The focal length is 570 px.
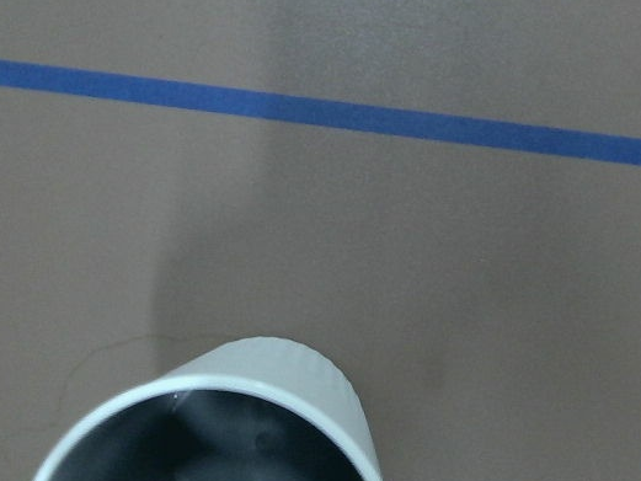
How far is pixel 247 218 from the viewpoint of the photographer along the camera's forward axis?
21.4 centimetres

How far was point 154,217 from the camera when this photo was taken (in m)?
0.22

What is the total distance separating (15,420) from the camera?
214 millimetres

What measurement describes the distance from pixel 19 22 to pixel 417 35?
15.1 cm

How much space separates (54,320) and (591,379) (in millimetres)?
202

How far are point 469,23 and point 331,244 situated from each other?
3.82 inches

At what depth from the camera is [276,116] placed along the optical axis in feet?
0.71

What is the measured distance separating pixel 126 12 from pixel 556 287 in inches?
7.55

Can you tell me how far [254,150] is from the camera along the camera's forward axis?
0.707ft

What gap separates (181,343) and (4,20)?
141mm

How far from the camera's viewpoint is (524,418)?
207 mm

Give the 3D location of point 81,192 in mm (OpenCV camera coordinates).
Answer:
(-90, -18, 217)

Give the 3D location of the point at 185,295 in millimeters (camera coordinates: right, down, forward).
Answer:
(-51, 21, 214)

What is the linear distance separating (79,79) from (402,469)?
0.624ft

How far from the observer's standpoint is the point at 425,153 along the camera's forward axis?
0.21 meters

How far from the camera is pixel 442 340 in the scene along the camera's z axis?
8.26 inches

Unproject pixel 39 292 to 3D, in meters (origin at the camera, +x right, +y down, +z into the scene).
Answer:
(-0.106, 0.020, 0.216)

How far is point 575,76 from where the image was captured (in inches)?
8.36
